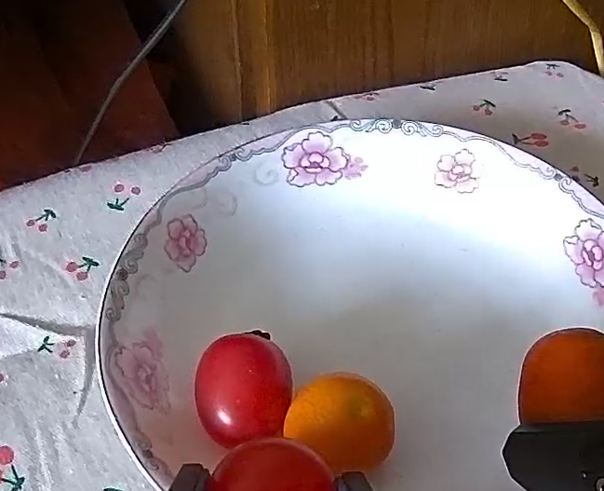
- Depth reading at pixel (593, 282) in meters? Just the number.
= 0.233
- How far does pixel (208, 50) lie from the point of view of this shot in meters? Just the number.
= 0.365
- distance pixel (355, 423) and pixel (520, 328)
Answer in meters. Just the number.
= 0.087
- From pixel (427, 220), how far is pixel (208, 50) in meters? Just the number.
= 0.168
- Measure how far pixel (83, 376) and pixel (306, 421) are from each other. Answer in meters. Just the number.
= 0.091
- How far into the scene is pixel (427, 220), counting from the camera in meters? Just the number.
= 0.270
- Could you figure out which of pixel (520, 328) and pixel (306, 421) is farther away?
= pixel (520, 328)
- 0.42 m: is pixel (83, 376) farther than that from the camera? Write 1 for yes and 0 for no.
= 0
